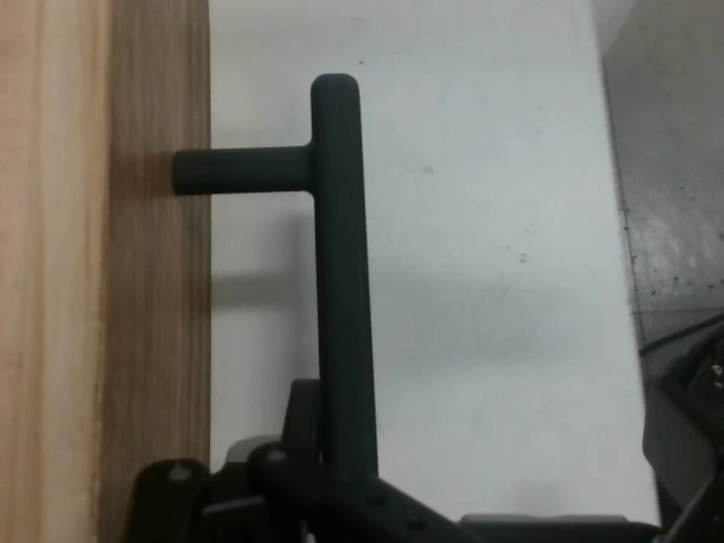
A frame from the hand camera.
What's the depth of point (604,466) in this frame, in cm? Roughly 26.5 cm from the viewpoint.
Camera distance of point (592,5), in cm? 31.0 cm.
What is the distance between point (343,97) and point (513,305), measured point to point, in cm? They're about 12.1 cm apart.
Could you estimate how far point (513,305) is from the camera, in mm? Depth: 279 mm.
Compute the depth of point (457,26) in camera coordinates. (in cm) Maybe 30.8 cm.
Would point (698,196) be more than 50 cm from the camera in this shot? Yes.
